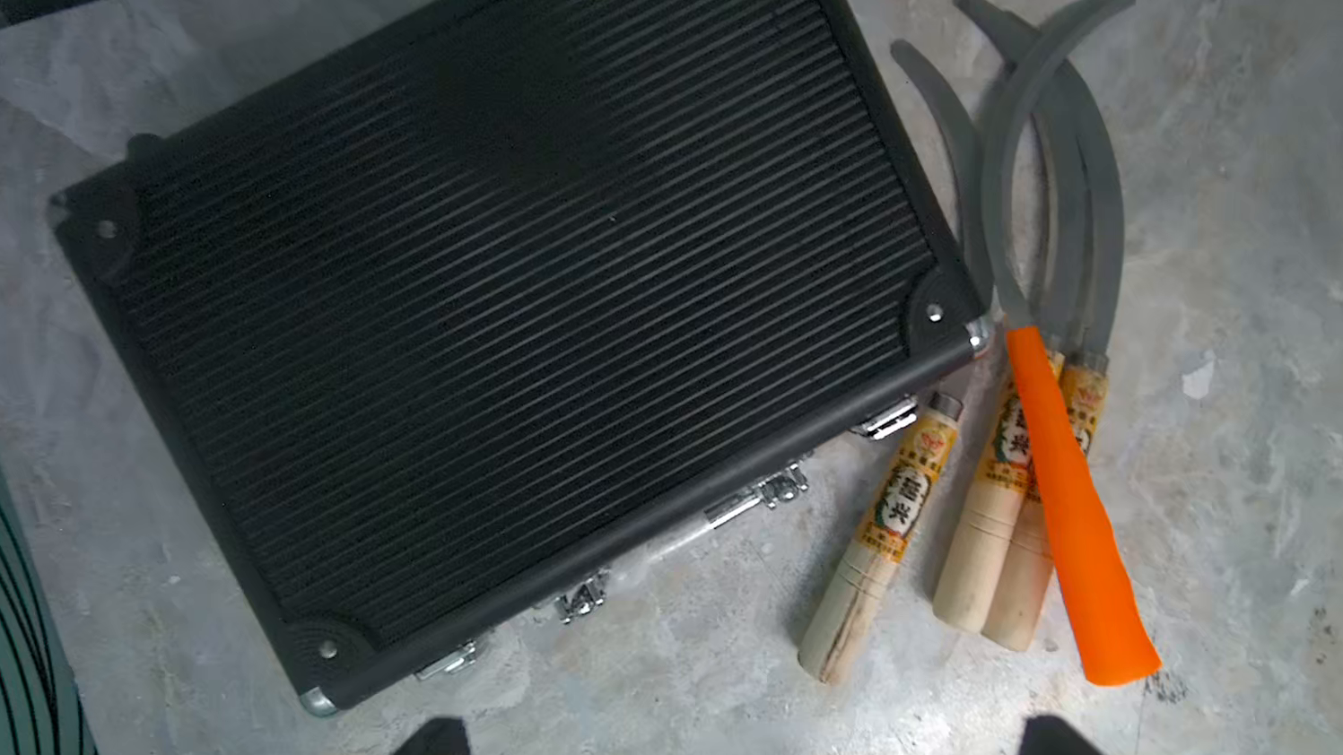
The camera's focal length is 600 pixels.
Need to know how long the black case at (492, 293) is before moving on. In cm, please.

Estimated 29.0 cm.

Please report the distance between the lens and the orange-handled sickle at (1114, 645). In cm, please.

Somewhere near 25.0 cm.

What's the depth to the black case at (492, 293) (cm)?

That's 22.4 cm.

